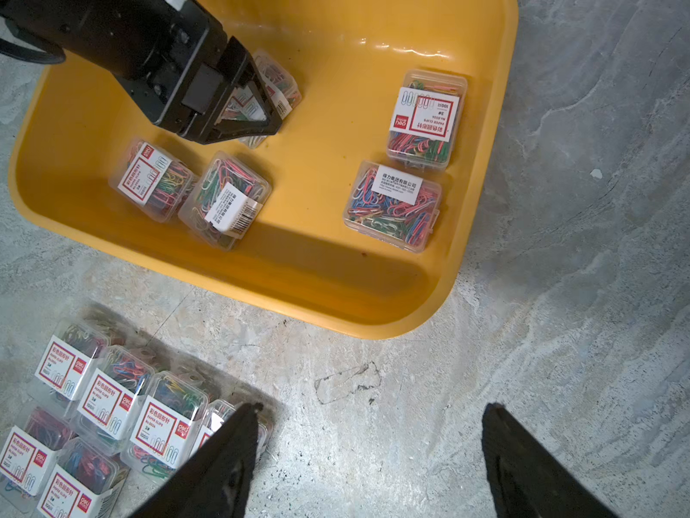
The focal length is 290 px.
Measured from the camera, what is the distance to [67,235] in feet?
0.74

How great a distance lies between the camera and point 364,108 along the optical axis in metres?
0.27

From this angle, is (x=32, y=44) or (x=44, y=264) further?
(x=44, y=264)

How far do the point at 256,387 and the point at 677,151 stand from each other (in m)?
0.38

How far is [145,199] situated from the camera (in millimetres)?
272

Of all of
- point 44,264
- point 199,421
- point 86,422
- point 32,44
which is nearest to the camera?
point 32,44

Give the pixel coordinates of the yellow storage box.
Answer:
(348, 314)

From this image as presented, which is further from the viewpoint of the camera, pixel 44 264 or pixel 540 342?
pixel 44 264

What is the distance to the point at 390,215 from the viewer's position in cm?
22.5

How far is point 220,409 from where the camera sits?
9.34 inches

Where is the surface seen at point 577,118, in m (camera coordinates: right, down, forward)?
(0.192, -0.109, 0.226)

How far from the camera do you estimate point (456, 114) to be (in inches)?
8.71

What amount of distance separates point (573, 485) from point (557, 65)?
0.30m

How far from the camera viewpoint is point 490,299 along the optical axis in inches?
8.83

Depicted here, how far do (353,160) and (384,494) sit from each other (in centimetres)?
25.5

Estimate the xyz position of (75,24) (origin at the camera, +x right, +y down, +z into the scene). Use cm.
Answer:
(-13.3, -10.8, 15.3)

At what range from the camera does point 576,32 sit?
23.5cm

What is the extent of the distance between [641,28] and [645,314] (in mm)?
222
